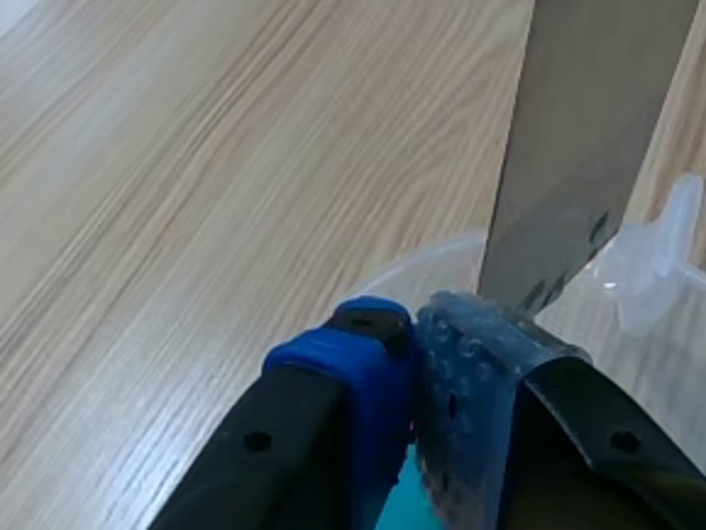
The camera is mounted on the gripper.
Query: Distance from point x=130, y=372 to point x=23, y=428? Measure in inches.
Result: 1.5in
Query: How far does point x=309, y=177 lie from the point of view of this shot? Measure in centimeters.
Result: 36.5cm
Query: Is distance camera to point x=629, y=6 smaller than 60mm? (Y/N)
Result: N
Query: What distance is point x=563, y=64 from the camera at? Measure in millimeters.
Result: 104mm
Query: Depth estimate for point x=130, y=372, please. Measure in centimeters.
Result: 30.9cm
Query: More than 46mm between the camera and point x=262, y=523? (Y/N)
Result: Y
